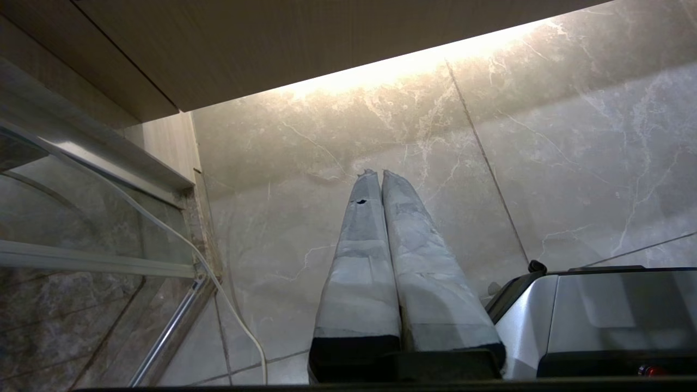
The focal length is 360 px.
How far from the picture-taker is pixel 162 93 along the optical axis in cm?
46.4

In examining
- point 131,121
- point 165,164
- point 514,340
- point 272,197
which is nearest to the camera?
point 514,340

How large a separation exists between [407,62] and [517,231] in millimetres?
420

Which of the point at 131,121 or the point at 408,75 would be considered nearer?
the point at 131,121

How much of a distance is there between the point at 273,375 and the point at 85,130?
45.8 centimetres

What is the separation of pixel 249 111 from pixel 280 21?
359mm

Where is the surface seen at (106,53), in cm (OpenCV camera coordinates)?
(-25.8, -16.0, 37.8)

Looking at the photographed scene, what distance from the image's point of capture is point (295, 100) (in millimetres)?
748

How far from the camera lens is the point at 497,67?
2.490ft

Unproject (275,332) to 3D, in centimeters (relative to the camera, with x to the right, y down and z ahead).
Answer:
(-12.4, 22.8, 61.4)

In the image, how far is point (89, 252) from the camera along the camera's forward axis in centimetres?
38.5

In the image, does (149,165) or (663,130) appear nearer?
(149,165)

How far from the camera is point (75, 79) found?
1.265 feet

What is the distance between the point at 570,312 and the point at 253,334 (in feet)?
1.58

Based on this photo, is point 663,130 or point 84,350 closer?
point 84,350

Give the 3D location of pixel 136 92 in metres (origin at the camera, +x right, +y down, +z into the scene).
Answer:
(-0.268, -0.139, 0.448)

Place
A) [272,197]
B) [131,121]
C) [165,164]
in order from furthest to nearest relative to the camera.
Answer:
1. [272,197]
2. [165,164]
3. [131,121]

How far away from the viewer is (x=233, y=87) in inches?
19.46

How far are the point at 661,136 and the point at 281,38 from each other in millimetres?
784

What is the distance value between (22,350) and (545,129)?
1.03 metres

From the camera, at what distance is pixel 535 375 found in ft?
1.29

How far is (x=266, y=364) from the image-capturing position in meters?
0.60

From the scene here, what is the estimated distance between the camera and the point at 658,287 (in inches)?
16.10
